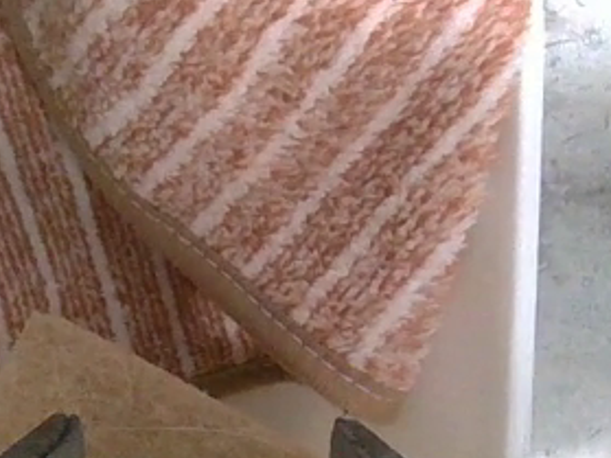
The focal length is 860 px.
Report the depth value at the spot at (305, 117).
153 mm
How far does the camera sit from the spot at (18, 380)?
160 mm
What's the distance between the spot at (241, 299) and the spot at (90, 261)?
35 mm
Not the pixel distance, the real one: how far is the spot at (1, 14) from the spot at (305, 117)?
62 mm
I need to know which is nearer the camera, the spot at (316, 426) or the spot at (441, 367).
The spot at (441, 367)
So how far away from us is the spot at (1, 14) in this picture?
163 mm
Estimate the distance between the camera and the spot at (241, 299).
163 mm
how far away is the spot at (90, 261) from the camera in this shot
175 mm
